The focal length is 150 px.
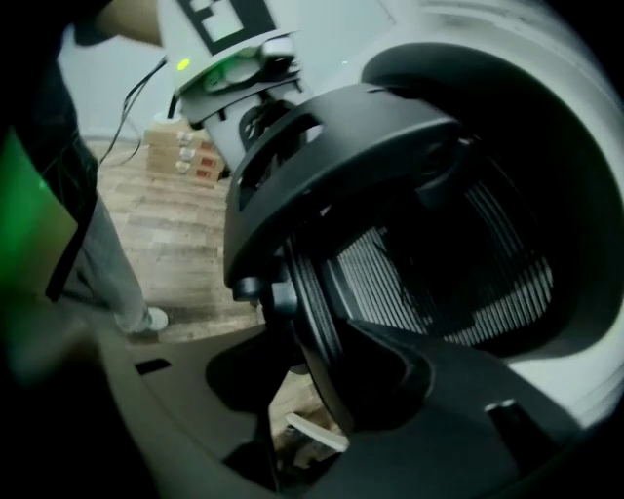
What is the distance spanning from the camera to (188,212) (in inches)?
34.55

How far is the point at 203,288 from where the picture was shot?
742 mm

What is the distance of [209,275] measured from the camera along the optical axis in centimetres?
80.2

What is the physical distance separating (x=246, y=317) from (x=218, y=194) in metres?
1.063

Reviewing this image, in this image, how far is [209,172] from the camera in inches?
41.55

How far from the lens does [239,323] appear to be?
2.536 ft

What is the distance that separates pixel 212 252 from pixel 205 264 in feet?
0.324

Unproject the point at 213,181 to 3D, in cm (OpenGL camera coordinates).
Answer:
(-98.5, 64.3, -114.2)

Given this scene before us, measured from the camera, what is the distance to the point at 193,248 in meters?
0.809

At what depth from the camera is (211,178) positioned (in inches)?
43.88

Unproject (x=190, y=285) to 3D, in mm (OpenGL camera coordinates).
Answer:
(-756, -211, -703)

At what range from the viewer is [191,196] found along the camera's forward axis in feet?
3.089

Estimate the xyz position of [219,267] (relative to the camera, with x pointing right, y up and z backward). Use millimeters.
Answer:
(-648, -118, -867)

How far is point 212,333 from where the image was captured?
2.141ft
